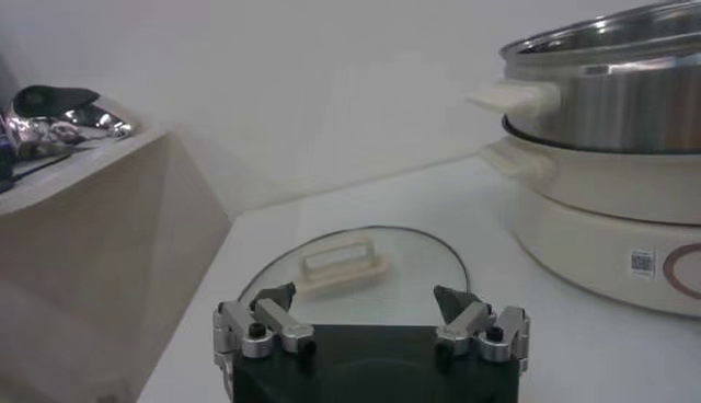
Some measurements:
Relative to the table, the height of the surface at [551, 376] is 0.0 inches.
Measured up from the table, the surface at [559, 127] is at 6.5 inches.
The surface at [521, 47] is 8.3 inches above the table.
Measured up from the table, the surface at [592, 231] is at 2.9 inches.
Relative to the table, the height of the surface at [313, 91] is 7.3 inches.
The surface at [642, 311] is 0.0 inches above the table.
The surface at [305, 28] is 11.3 inches above the table.
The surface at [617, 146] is 6.1 inches above the table.
